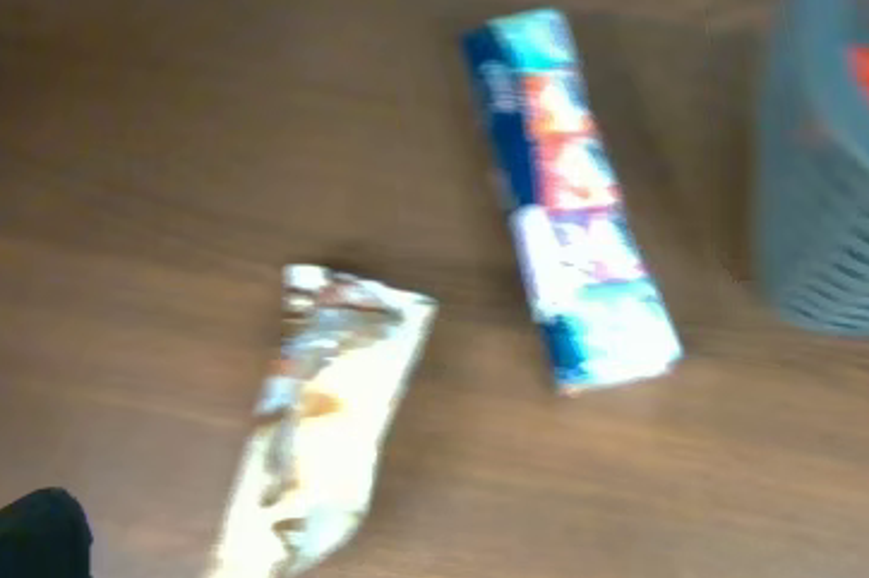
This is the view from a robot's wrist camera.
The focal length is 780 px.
[request] Is the beige snack wrapper at x=354, y=322 inside 500 mm of the manipulator's finger tips? Answer yes or no.
[reply] yes
